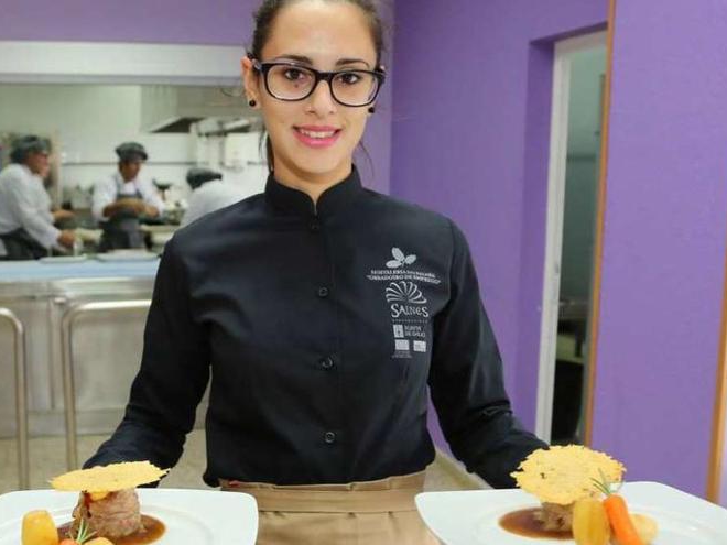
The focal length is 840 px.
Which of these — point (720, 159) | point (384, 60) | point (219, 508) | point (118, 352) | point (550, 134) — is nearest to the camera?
point (219, 508)

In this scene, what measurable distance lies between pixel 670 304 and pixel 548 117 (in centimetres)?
139

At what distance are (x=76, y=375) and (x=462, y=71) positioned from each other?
273 centimetres

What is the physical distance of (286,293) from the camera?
48.1 inches

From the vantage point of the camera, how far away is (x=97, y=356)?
4.78m

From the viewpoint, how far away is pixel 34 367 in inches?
186

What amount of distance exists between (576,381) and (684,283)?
2285mm

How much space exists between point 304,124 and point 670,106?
5.12 ft

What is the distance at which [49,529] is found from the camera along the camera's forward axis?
92 cm

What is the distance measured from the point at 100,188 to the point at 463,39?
341 centimetres

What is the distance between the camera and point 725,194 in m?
2.18

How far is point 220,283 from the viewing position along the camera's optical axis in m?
1.23

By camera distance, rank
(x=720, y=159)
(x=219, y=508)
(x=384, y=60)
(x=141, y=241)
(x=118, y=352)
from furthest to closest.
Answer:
(x=141, y=241) > (x=118, y=352) > (x=720, y=159) > (x=384, y=60) > (x=219, y=508)

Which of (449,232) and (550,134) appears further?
(550,134)

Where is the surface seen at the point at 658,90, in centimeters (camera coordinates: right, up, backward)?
(84, 52, -242)

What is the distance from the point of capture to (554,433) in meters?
4.48

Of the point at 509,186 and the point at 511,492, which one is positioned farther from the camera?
the point at 509,186

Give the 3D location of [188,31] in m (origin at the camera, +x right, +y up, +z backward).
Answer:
(-1.05, 1.45, -4.99)

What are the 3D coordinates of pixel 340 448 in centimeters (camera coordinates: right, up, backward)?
(-3, -25, -119)

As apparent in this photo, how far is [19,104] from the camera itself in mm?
7039

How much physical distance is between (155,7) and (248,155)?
1.80 m

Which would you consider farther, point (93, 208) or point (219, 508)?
point (93, 208)

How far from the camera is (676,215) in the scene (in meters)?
2.37
